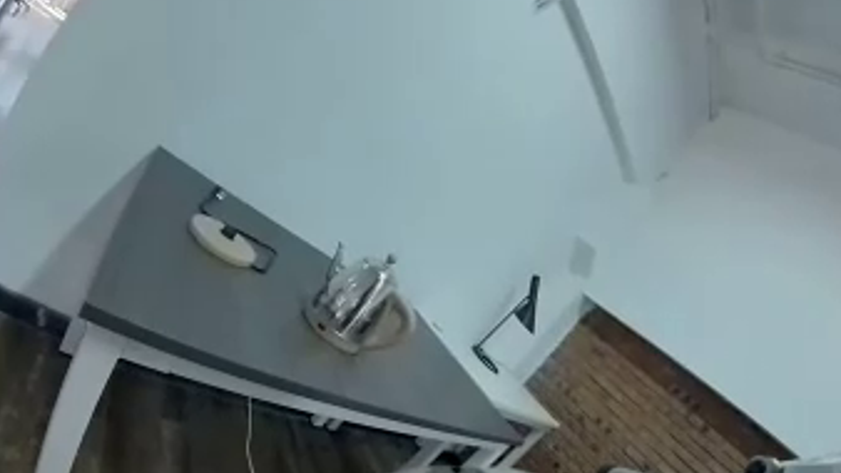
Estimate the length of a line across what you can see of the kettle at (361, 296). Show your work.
Real span ≈ 19.7 cm
Edges: (307, 316), (397, 284)
Span in pixels = √((397 − 307)² + (316 − 284)²) = 96 px
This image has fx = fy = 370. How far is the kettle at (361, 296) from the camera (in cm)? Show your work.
Depth = focal length × real span / span in pixels = 370 × 19.7 / 96 = 75.9 cm
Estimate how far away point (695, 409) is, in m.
1.69
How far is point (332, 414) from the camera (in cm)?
63.5
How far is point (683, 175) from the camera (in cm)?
211.4
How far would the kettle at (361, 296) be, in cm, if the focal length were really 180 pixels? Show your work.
Depth = focal length × real span / span in pixels = 180 × 19.7 / 96 = 36.9 cm
